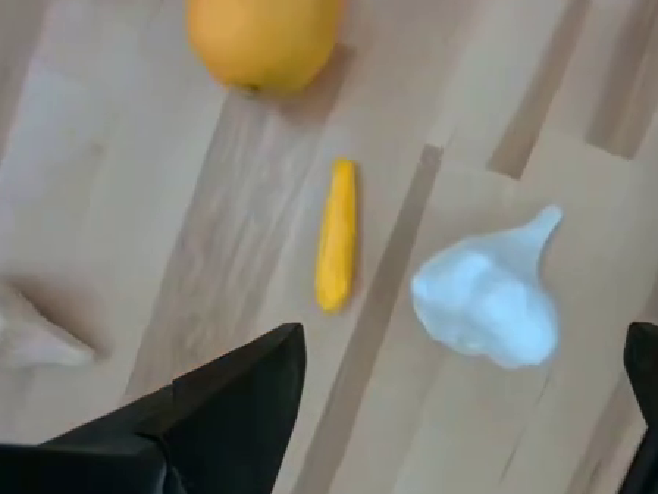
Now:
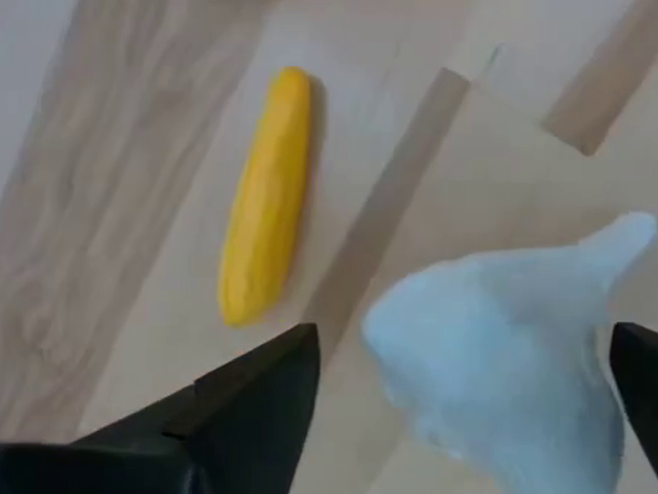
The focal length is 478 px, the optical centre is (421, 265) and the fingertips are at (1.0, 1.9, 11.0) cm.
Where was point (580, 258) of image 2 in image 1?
[523, 233]
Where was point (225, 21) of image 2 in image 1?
[297, 137]
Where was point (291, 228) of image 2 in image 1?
[353, 249]
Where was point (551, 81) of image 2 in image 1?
[488, 142]
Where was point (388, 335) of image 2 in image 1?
[426, 289]
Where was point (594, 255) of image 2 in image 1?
[530, 230]
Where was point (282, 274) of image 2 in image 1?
[352, 275]
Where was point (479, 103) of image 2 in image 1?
[449, 160]
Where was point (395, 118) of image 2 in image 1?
[404, 175]
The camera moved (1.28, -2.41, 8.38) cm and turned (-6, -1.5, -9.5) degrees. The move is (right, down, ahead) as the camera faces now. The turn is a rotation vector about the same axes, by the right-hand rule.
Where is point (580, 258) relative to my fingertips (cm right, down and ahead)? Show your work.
Match in image 1: (523, 233)
Lens distortion: small
With the camera's turn undone = (523, 233) rotated by (6, 1.5, 9.5) degrees = (545, 201)
Parallax in y = 201 - 258 = -57 px
Pixels from centre = 201 - 265 = -64 px
Depth = (focal length * move down - pixels from centre * move ahead) / parallax = (478 * (-2.41) - (-64) * 8.38) / (-57) = (-1151.98 - (-536.32)) / (-57) = -615.66 / (-57) = 10.8 cm
Right of the camera = (x - centre x) * depth / focal length = (580 - 421) * 10.8 / 478 = 3.6 cm
Down from the camera = (y - centre y) * depth / focal length = (258 - 265) * 10.8 / 478 = -0.2 cm
Offset = (right, down, depth) - fingertips = (3.6, -0.2, 10.8) - (1.0, 1.9, 11.0) = (2.6, -2.1, -0.2) cm
Between the fingers? no
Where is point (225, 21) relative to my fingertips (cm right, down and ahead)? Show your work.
Match in image 1: (297, 137)
Lens distortion: small
With the camera's turn undone = (297, 137) rotated by (6, 1.5, 9.5) degrees = (334, 64)
Parallax in x = 334 - 225 = 109 px
Pixels from centre = 334 - 421 = -87 px
Depth = (focal length * move right - pixels from centre * move ahead) / parallax = (478 * 1.28 - (-87) * 8.38) / 109 = (611.84 - (-729.06)) / 109 = 1340.9 / 109 = 12.3 cm
Right of the camera = (x - centre x) * depth / focal length = (225 - 421) * 12.3 / 478 = -5.0 cm
Down from the camera = (y - centre y) * depth / focal length = (21 - 265) * 12.3 / 478 = -6.3 cm
Offset = (right, down, depth) - fingertips = (-5.0, -6.3, 12.3) - (1.0, 1.9, 11.0) = (-6.0, -8.2, 1.3) cm
Between the fingers? no
